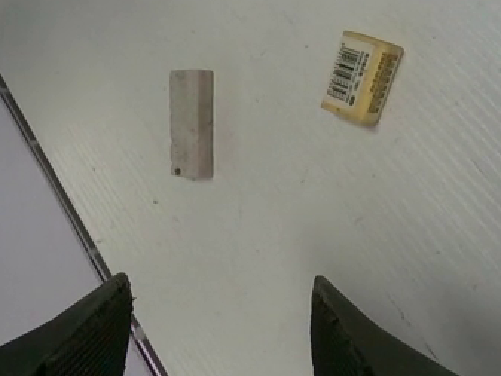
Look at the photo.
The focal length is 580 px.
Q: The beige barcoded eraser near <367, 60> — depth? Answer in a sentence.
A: The range from the camera to the beige barcoded eraser near <367, 60> is 224 mm.
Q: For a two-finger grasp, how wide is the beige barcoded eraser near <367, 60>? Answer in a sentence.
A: Edge to edge, the beige barcoded eraser near <367, 60> spans 23 mm.
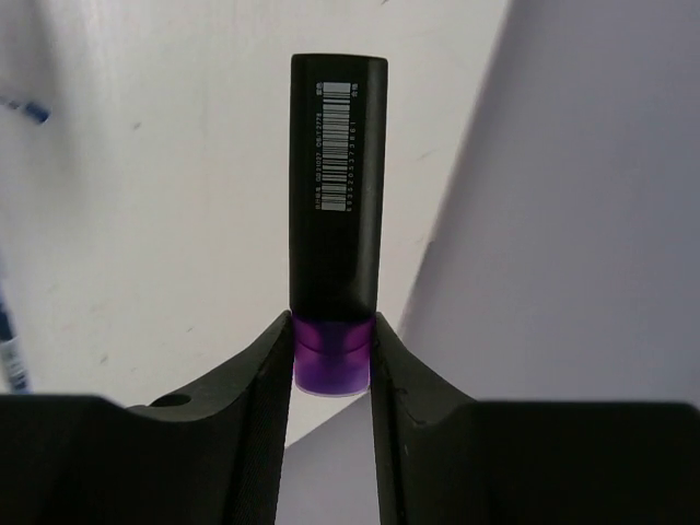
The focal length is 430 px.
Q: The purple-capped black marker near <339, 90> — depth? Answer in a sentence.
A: The range from the camera to the purple-capped black marker near <339, 90> is 109 mm.
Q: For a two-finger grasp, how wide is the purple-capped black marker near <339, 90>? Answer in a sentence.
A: Edge to edge, the purple-capped black marker near <339, 90> spans 25 mm.
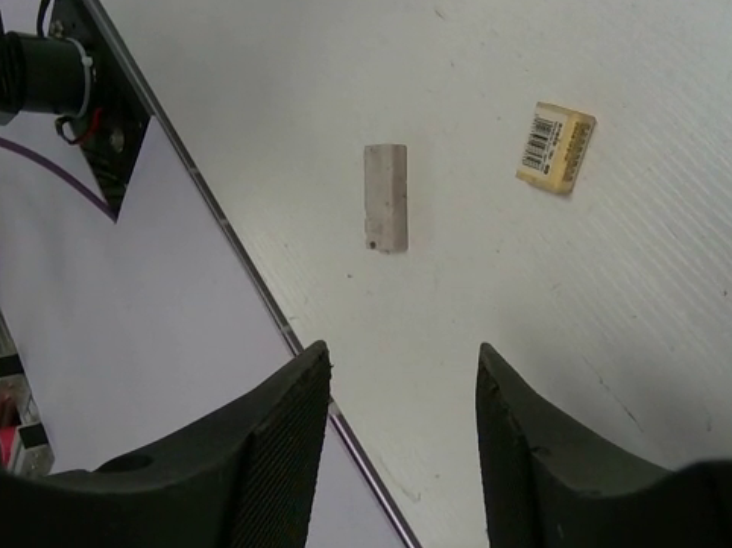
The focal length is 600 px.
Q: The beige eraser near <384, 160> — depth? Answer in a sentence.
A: The range from the camera to the beige eraser near <384, 160> is 301 mm.
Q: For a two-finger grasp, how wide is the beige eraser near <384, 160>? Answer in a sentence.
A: Edge to edge, the beige eraser near <384, 160> spans 22 mm.
